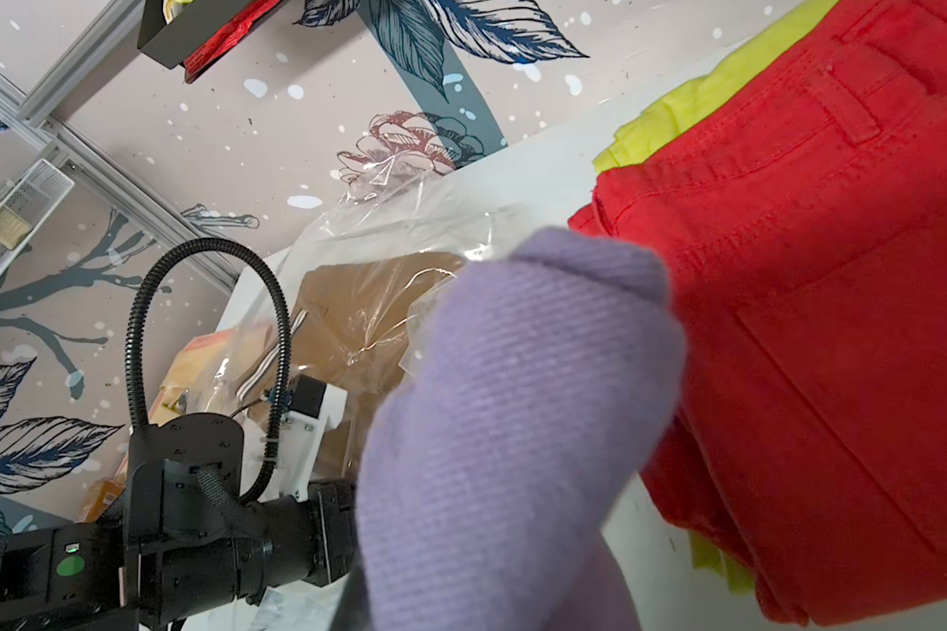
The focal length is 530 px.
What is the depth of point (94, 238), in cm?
90.9
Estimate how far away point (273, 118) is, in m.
0.823
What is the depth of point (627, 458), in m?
0.070
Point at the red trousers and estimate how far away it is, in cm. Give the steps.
Location: (903, 224)
Edges: (835, 8), (943, 598)
Size in pixels = √((943 − 835)² + (598 − 8)²) = 600 px
Real size ≈ 28.1 cm
Distance from the camera = focal length × real size ÷ size in pixels = 530 × 28.1 ÷ 600 = 24.8 cm
